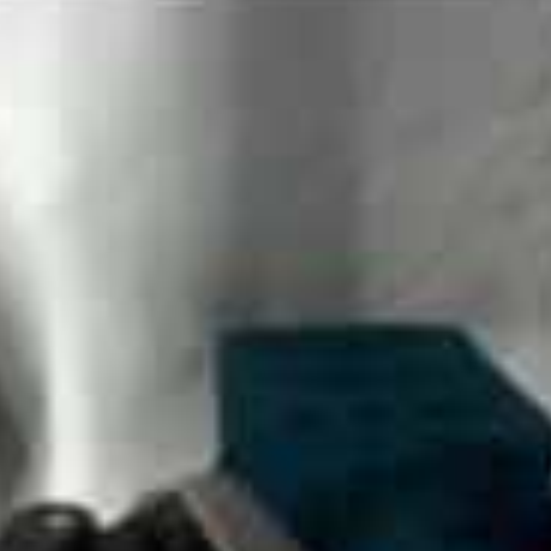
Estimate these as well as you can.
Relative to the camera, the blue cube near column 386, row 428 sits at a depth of 4.8 in.
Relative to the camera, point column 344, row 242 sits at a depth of 7.6 in.
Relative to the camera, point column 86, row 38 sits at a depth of 7.2 in.
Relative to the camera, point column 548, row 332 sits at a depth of 7.8 in.
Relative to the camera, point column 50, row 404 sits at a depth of 7.6 in.
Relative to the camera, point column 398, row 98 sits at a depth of 7.4 in.
